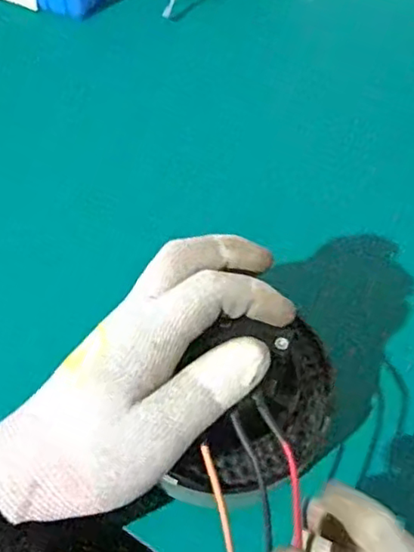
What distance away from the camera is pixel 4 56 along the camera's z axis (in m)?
0.611

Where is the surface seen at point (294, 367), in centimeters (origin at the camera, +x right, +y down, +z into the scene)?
(4.9, 5.2, 34.4)

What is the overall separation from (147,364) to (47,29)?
0.505m

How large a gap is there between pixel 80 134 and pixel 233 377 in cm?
49.5

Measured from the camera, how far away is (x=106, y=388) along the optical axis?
0.812ft

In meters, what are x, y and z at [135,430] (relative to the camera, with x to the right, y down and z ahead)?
(-0.030, 0.063, 0.243)

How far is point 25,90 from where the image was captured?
2.079ft

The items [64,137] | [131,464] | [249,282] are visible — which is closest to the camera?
[131,464]

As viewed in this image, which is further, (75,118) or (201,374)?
(75,118)

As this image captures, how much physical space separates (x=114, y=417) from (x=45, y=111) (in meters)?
0.500

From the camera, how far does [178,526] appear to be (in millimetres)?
338

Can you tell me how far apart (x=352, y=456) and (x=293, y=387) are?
0.217 ft

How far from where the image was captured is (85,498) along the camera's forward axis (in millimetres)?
242

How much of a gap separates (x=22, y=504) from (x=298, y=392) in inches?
6.41

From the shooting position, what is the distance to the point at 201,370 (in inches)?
10.22

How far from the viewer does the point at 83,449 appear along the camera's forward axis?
24.1 cm

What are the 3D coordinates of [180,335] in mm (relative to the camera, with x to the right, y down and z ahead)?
(-12, 26, 262)

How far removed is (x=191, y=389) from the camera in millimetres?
252

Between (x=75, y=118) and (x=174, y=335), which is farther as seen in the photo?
(x=75, y=118)

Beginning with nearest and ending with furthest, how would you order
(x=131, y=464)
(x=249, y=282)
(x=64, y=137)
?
(x=131, y=464)
(x=249, y=282)
(x=64, y=137)

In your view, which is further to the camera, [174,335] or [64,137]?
[64,137]

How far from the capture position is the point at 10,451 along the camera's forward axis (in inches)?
9.85

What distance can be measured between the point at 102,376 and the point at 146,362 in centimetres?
2.0
